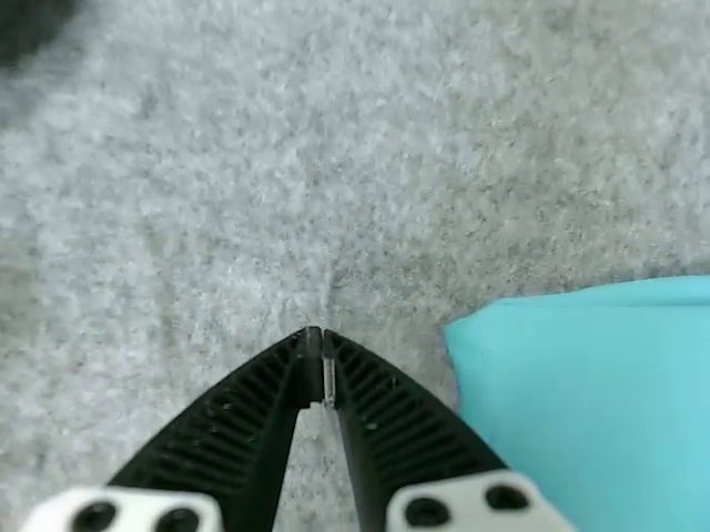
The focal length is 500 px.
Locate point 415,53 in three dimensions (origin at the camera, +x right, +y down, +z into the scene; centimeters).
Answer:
(2.0, -5.7, 14.0)

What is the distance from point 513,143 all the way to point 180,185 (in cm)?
9.3

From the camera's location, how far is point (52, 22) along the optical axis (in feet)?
0.43

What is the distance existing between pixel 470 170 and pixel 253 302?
0.07 m

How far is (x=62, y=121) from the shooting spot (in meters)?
0.13

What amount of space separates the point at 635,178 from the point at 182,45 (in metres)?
0.13

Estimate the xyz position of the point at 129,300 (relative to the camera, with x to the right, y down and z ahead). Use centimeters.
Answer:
(-5.7, 1.1, 13.6)

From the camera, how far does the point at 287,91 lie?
0.14 metres

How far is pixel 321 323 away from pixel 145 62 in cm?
8.4

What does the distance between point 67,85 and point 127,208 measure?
3.5 centimetres

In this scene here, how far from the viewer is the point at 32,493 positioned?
0.14 meters

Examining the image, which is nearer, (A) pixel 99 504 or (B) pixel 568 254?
(A) pixel 99 504

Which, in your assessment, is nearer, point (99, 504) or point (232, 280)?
point (99, 504)

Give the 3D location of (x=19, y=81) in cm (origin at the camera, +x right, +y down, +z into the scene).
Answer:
(-8.3, -4.6, 13.1)

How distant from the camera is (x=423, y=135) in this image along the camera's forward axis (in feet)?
0.46

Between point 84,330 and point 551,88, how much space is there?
14.6cm

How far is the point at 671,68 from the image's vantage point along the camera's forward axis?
150 mm

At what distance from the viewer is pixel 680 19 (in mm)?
150

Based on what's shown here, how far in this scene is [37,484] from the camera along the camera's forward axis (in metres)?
0.14

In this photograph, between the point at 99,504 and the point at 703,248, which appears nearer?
the point at 99,504

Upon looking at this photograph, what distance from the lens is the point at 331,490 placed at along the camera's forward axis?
14.3cm
